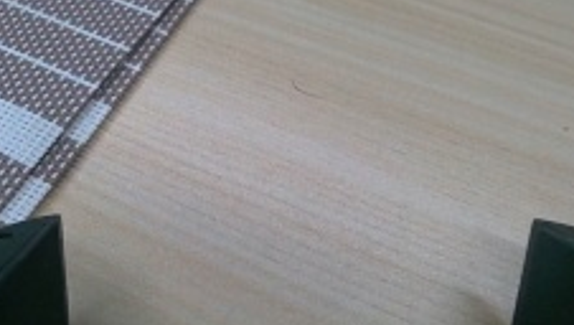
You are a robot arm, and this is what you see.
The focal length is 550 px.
Could you check if the surface at 407,288 is closer to the camera than 5 cm?
A. Yes B. No
B
Check: the surface at 166,280 nearer than 7 cm to camera?
A. Yes B. No
B
Of the surface at 34,290 and the surface at 270,242, which has the smaller depth?
A. the surface at 270,242 B. the surface at 34,290
B
depth from camera for the surface at 527,194
A. 23.0 cm B. 80.7 cm C. 12.2 cm D. 43.0 cm
C
